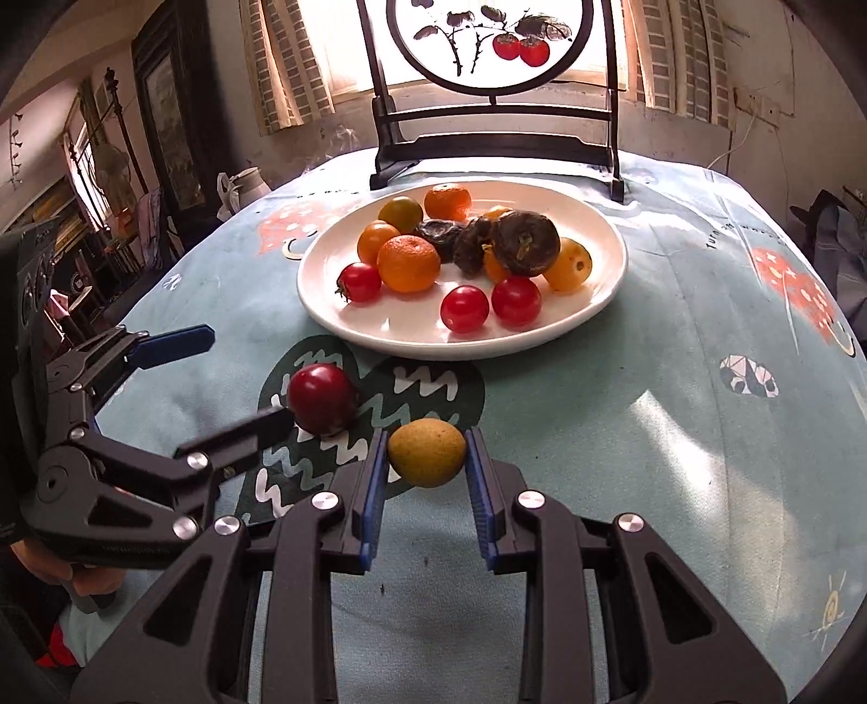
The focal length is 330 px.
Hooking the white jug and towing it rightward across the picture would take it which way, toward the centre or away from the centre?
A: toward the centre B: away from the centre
A
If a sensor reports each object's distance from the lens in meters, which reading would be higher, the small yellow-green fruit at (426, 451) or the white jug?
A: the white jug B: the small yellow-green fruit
A
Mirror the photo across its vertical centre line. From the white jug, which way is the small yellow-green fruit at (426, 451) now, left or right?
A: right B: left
B
